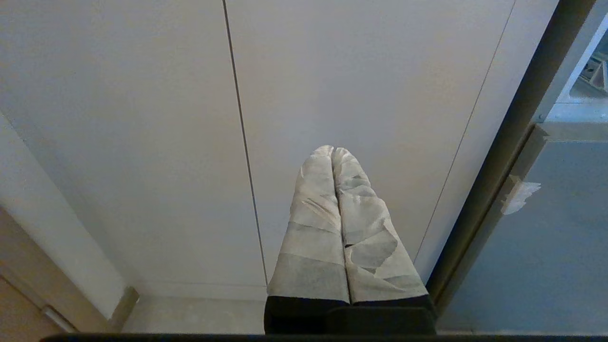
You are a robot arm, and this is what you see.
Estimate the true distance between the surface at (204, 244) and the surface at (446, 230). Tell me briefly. 80.3 cm
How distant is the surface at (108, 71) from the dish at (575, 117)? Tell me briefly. No dish in view, so I can't say.
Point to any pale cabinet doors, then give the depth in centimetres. (142, 118), 75.5 cm
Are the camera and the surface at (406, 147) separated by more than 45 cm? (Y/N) Y
